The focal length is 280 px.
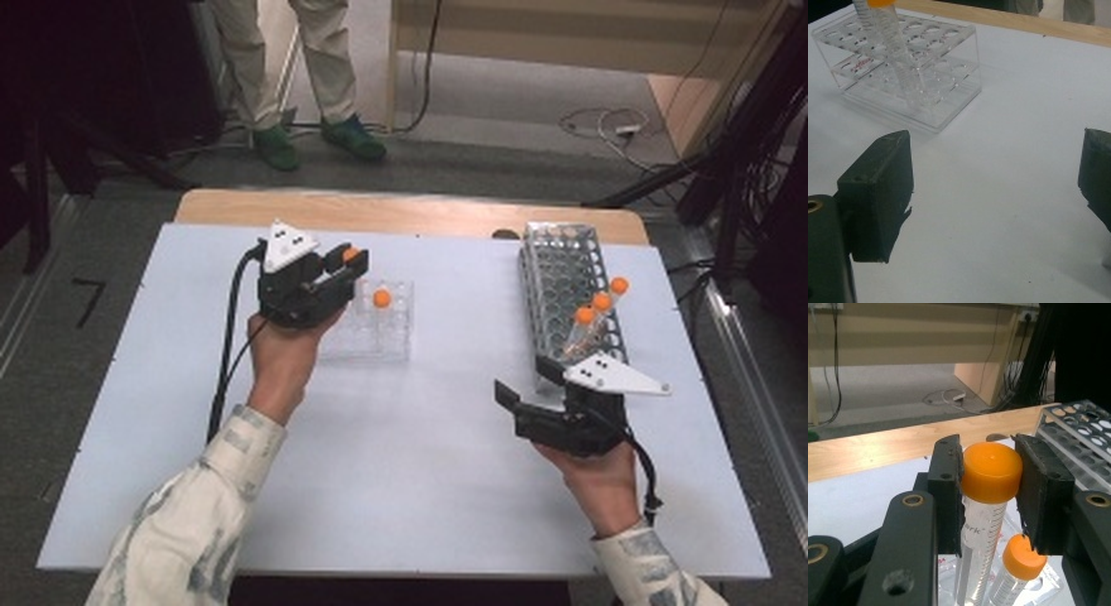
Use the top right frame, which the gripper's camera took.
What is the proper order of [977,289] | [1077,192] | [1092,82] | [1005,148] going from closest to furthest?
[977,289] → [1077,192] → [1005,148] → [1092,82]

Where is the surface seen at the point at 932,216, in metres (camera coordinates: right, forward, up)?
(-0.020, 0.210, -0.049)

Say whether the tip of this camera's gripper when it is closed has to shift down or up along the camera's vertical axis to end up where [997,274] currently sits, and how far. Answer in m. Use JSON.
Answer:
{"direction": "down", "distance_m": 0.072}

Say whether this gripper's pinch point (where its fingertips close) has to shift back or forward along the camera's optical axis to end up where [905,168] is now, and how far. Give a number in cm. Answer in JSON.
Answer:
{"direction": "back", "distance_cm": 1.8}

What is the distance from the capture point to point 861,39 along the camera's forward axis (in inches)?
10.95

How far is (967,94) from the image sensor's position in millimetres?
303

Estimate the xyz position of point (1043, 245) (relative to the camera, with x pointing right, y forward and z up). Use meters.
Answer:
(0.057, 0.182, -0.064)

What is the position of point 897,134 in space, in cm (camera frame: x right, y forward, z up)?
(-2.2, 9.7, 0.6)

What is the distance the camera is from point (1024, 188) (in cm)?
21.5

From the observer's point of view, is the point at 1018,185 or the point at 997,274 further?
the point at 1018,185

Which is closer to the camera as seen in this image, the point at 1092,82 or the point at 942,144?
the point at 942,144

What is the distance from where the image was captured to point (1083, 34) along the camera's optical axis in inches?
16.10

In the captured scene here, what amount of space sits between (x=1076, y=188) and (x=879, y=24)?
20.3 centimetres

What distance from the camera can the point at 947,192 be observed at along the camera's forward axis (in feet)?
0.732

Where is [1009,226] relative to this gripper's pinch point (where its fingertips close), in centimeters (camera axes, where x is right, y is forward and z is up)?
(2.0, 8.4, -4.7)

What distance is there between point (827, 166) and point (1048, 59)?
0.904 ft

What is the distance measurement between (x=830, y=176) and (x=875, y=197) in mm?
203

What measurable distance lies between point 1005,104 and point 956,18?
291 millimetres

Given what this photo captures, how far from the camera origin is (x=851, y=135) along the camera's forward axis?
0.939 ft

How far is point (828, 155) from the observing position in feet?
0.886

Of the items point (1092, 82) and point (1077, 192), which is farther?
point (1092, 82)

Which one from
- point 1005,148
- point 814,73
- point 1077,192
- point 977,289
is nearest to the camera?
point 977,289

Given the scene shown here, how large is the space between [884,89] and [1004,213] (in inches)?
6.86

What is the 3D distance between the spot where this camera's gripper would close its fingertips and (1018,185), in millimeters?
113

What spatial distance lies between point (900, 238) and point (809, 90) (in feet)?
0.836

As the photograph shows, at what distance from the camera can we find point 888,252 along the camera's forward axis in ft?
0.256

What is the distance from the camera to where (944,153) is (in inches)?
9.93
